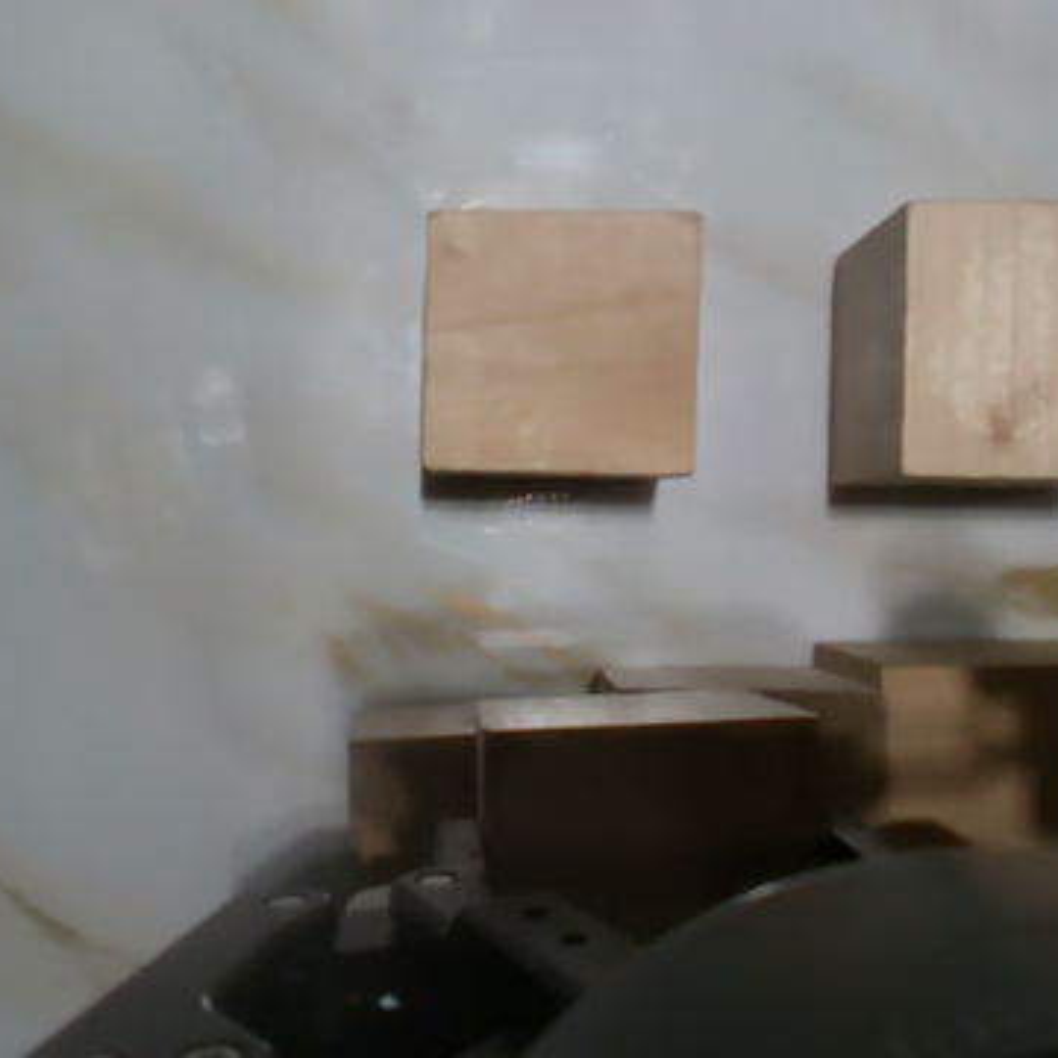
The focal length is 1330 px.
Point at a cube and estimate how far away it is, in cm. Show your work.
Pixel: (1009, 298)
Endpoints: (1009, 201), (1009, 483)
Size in pixels = 483 − 201 = 282 px
Real size ≈ 5.0 cm
Distance = focal length × real size ÷ size in pixels = 1330 × 5.0 ÷ 282 = 23.6 cm
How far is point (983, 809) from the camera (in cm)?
24.1
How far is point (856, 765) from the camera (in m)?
0.241
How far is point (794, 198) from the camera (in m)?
0.287
